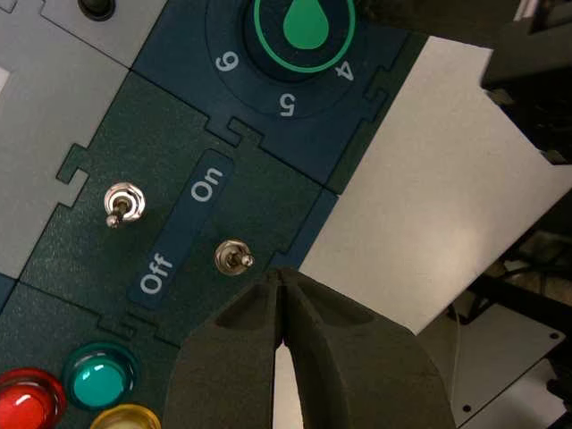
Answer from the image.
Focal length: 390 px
- gripper aperture needed for the bottom switch (metres)?
- ~0.017 meters
- Estimate depth: the bottom switch. Give it in metres.
- ~0.178 meters
